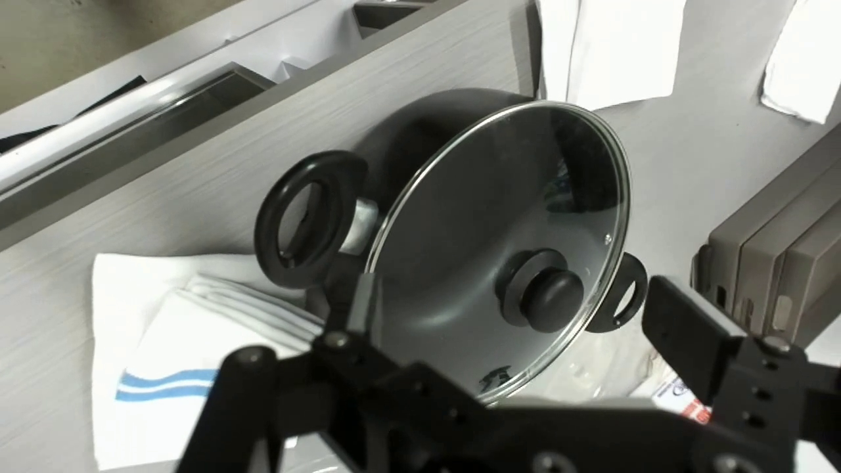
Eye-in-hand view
length the handle at (331, 169) please
Report lengths in inches.
3.2

Of the handle at (331, 169) and the rounded black knob at (553, 296), which one is farther from the camera?
rounded black knob

In this picture, how far from the camera is the black pot in inches?
12.2

